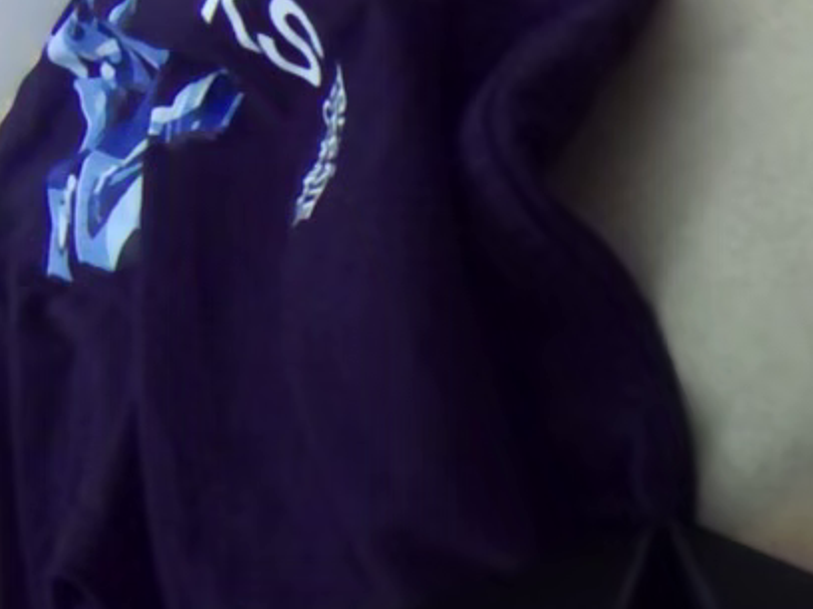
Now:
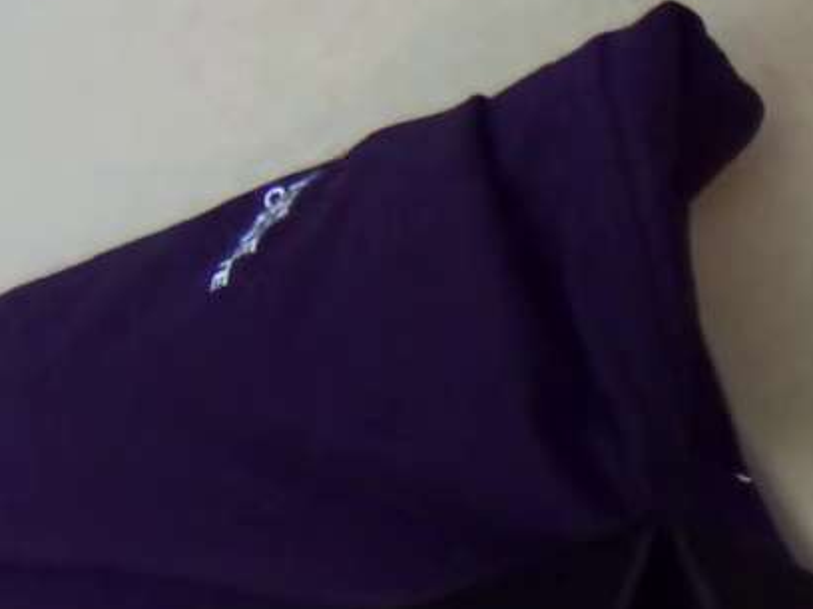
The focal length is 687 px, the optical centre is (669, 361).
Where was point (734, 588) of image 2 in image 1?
on the gripper
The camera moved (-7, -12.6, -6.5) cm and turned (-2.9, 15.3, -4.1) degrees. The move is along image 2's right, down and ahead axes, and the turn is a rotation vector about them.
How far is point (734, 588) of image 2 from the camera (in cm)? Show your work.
Match in image 1: it moves with the camera, so can't triangulate
Depth ≈ 6.8 cm
